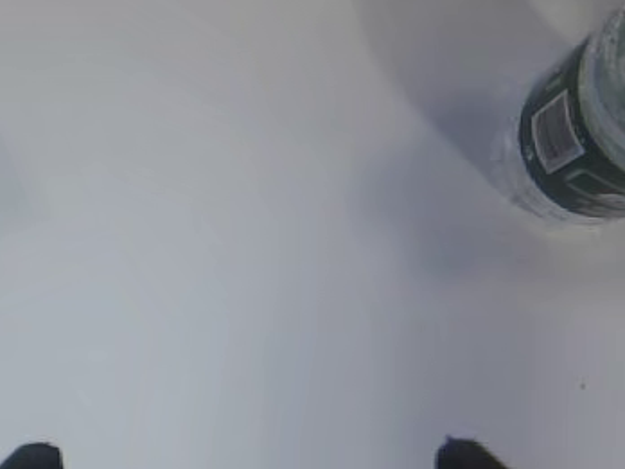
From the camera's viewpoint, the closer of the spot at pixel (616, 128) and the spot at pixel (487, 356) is the spot at pixel (616, 128).
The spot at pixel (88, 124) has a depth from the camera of 33.5 centimetres.
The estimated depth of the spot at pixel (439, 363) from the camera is 33.6 centimetres.
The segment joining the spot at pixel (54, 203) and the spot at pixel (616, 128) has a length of 19.6 centimetres.
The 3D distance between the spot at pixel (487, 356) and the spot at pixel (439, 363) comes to 1.8 centimetres.
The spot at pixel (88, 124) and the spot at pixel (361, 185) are 10.7 centimetres apart.
